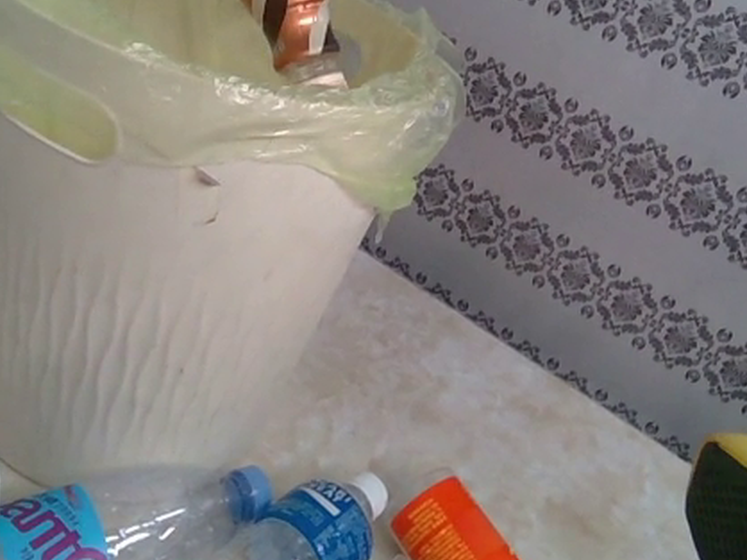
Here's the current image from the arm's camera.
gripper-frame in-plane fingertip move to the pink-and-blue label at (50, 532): left by 14 cm; down by 22 cm
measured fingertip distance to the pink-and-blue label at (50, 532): 31 cm
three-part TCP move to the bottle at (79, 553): left by 13 cm; down by 23 cm; forward by 16 cm
